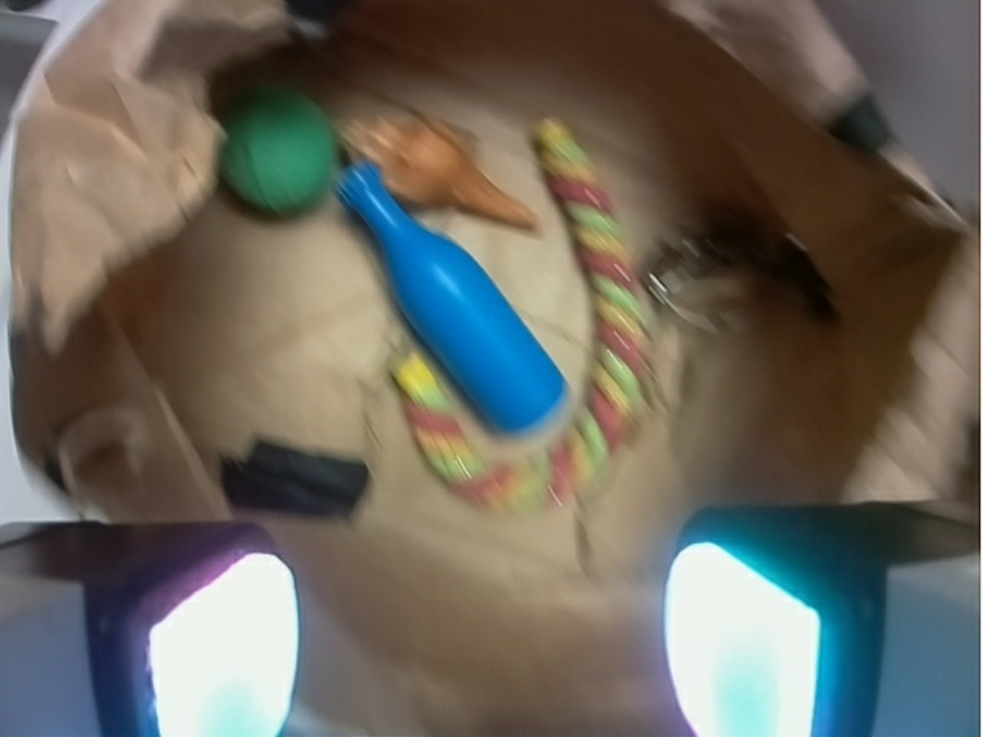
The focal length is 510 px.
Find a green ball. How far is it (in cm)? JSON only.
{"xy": [278, 161], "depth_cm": 16.2}
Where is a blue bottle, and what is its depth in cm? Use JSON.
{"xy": [448, 298], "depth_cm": 17.7}
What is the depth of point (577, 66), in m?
0.193
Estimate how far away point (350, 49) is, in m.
0.189
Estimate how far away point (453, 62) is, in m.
0.194
